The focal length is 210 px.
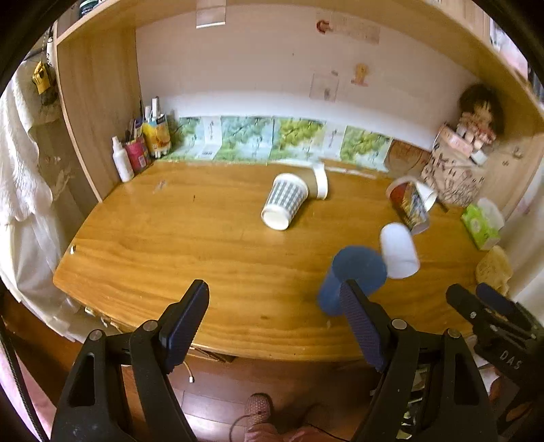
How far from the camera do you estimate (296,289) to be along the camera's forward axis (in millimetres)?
302

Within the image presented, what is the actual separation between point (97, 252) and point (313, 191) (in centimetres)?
46.4

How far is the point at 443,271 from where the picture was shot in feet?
1.068

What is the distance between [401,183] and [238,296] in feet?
1.328

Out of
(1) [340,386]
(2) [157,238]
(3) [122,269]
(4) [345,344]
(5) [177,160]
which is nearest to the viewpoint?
(4) [345,344]

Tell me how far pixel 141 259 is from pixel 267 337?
0.818 feet

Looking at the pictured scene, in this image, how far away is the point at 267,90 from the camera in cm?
46.9

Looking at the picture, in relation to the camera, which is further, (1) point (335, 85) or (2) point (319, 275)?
(1) point (335, 85)

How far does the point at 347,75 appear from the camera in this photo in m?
0.410

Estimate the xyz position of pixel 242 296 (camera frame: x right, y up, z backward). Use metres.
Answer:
(-0.044, -0.101, -0.290)

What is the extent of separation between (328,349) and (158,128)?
639 mm

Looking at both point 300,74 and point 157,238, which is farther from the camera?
point 300,74

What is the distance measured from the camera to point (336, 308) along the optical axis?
0.247 m

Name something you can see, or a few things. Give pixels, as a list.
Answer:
- blue plastic cup (355, 275)

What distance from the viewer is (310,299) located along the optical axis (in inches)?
11.52

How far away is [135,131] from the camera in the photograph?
1.354 feet

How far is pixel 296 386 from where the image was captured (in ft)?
2.415

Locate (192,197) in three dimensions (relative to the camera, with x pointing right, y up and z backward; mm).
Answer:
(-173, 67, -430)
